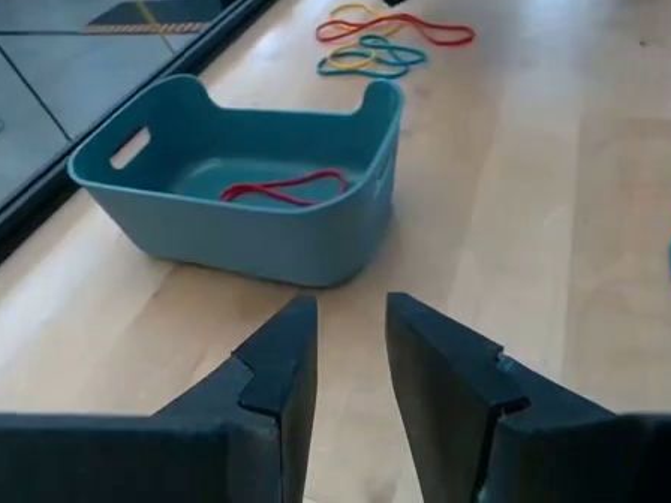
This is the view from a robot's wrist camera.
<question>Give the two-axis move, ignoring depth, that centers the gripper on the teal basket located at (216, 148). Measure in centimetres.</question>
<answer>left 6.9 cm, then up 0.4 cm</answer>
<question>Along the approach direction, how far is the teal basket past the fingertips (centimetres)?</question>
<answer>21.1 cm</answer>
